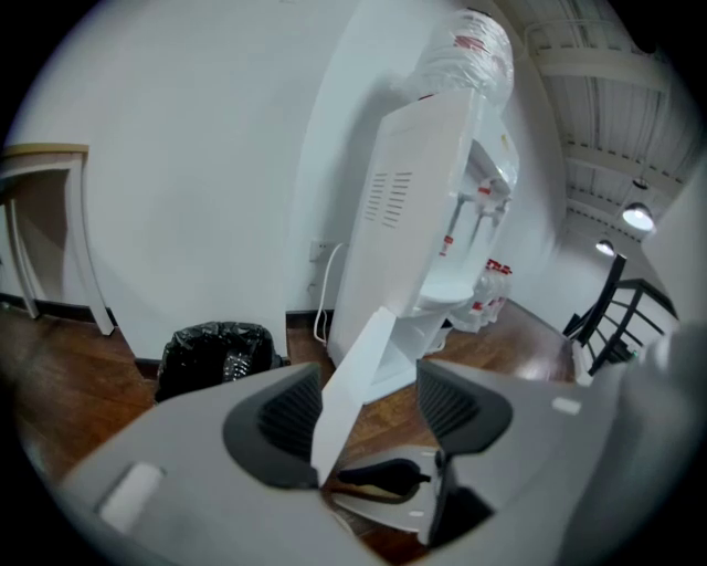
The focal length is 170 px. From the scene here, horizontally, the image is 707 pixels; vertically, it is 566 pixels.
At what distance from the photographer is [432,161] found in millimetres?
230

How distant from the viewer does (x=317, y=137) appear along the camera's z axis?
0.427 m

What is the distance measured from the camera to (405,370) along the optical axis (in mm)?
584

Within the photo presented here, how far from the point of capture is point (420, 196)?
10.19 inches

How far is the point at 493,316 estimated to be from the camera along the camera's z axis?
4.009 feet

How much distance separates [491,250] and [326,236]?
0.530 m

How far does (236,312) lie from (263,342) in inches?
4.13

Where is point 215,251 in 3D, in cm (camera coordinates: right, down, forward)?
(-28.9, -5.8, 26.9)

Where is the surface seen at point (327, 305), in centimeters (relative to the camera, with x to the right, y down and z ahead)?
(-14.8, 11.5, 73.2)

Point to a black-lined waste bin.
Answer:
(210,354)

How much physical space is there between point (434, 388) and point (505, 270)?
1508 millimetres

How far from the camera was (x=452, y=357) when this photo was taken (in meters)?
0.762

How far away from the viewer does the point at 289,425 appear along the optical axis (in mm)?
72

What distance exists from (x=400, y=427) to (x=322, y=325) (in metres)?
0.511

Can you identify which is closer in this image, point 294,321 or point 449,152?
point 449,152

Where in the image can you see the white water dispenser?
(410, 221)

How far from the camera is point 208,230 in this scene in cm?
24.5

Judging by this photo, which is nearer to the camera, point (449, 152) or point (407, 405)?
point (449, 152)

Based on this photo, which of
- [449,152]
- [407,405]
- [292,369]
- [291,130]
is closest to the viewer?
[292,369]
